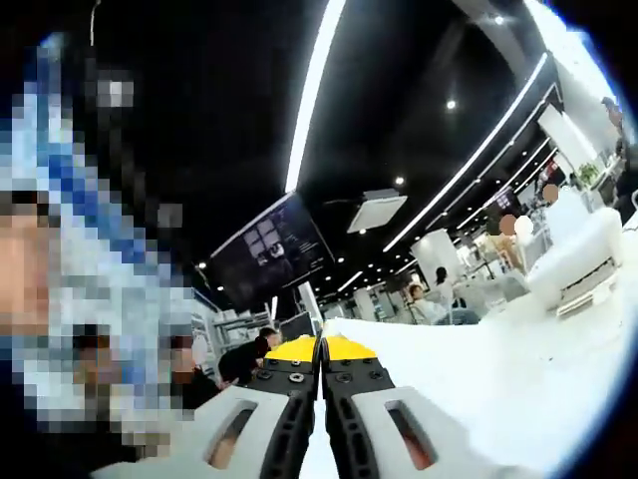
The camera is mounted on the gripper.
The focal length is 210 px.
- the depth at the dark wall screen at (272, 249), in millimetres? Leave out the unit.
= 879
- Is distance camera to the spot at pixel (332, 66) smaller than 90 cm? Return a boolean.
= False
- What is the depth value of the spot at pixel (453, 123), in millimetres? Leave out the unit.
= 2383
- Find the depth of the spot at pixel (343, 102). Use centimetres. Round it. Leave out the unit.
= 187
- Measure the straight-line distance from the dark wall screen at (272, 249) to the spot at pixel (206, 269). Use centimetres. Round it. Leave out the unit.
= 346
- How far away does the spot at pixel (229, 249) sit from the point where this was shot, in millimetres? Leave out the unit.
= 970
